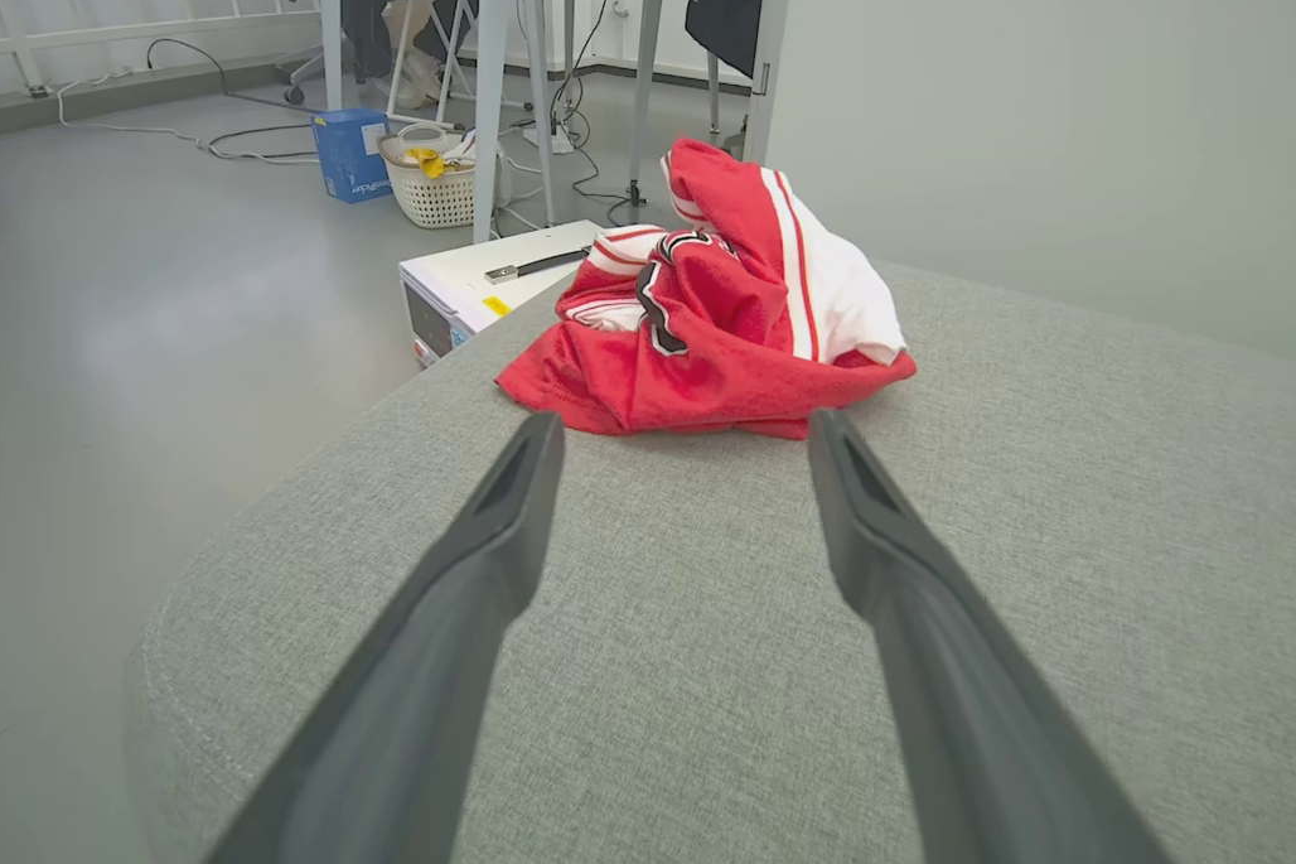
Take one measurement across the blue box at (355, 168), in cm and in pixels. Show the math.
True size ≈ 18.8 cm
Endpoints: (346, 109), (361, 201)
Size in pixels = √((361 - 346)² + (201 - 109)²) = 93 px
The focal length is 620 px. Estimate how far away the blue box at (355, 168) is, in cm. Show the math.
Depth = focal length × true size / size in pixels = 620 × 18.8 / 93 = 125.3 cm
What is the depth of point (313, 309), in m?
1.08
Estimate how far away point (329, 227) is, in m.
1.34
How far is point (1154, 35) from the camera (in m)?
0.49
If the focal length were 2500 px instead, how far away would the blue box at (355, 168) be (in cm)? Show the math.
Depth = focal length × true size / size in pixels = 2500 × 18.8 / 93 = 505.4 cm
